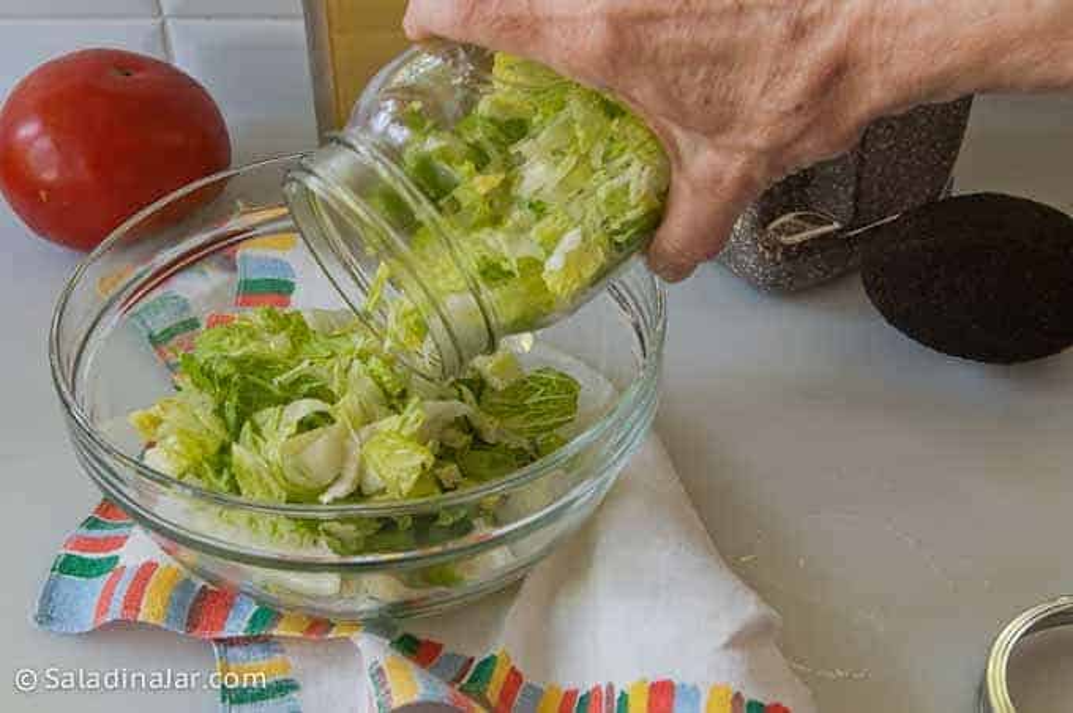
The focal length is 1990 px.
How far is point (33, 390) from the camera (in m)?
0.793
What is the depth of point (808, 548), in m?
0.731
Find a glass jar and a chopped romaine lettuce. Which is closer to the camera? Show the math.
Glass jar: at (477, 202), depth ≈ 61.5 cm
Chopped romaine lettuce: at (344, 426), depth ≈ 68.1 cm
Depths: 61.5 < 68.1
Answer: glass jar
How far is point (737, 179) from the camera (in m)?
0.620
